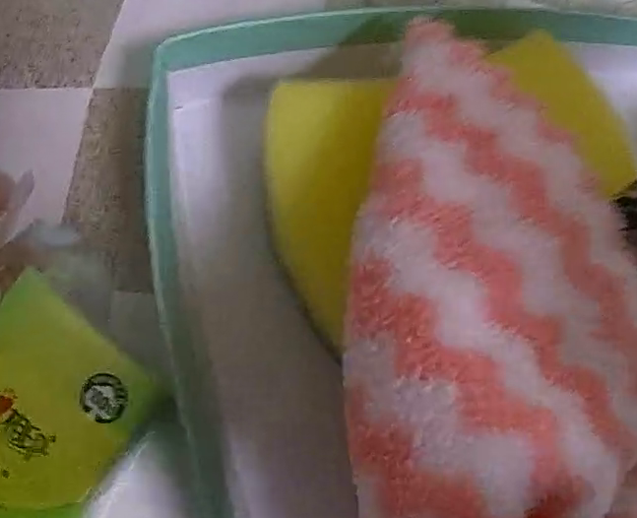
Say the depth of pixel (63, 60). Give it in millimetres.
175 millimetres
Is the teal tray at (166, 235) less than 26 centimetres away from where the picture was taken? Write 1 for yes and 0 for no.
1
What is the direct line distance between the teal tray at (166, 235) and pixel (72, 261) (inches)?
1.5 inches
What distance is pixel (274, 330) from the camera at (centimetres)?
15.4 centimetres
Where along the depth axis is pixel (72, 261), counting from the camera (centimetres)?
15.8 centimetres
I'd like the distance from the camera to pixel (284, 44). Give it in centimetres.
16.0 centimetres
